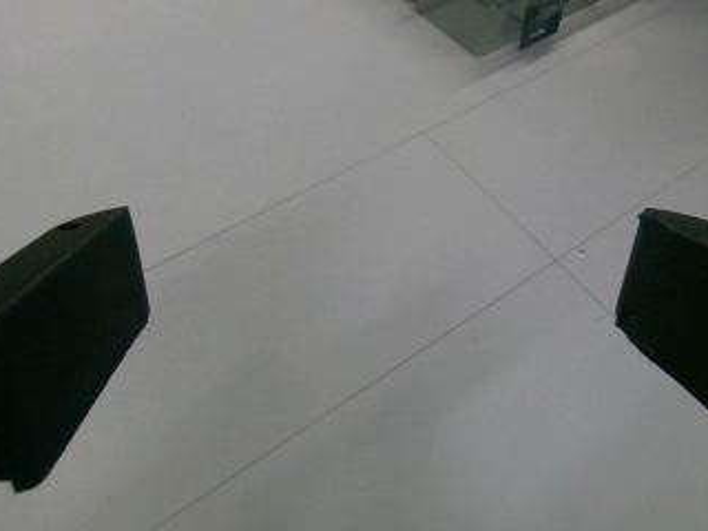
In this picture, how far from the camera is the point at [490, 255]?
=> ~20.9 centimeters
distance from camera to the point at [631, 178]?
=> ~23.1 centimeters
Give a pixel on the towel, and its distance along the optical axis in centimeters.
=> no towel in this image
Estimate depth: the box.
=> ~26.7 centimeters
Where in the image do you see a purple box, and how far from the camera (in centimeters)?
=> not in view
